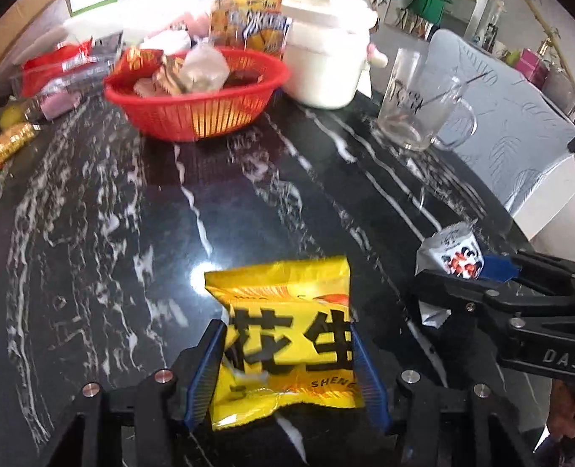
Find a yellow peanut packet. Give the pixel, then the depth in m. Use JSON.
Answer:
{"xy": [285, 332], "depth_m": 0.093}

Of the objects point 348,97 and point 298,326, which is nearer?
point 298,326

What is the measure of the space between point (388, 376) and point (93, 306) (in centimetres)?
15.3

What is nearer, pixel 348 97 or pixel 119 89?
pixel 119 89

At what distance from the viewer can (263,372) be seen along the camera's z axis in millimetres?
86

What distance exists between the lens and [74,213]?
0.495 feet

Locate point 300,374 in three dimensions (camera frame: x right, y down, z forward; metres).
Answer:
(0.005, 0.053, 0.088)

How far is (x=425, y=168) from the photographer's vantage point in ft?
0.84

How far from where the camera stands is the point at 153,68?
0.572ft

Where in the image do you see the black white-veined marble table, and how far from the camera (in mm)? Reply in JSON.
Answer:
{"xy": [125, 235], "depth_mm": 147}

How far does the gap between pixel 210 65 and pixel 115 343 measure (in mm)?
234

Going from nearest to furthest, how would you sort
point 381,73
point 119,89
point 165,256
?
point 165,256 → point 119,89 → point 381,73

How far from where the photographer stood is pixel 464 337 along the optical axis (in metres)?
0.14

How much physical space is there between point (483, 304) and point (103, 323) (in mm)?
196

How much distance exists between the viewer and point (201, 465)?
78 millimetres

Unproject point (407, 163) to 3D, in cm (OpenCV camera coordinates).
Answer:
(12.8, -7.8, 25.2)

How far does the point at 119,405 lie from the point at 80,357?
76mm

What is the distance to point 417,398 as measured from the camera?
0.06 metres

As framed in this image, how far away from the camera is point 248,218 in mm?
170
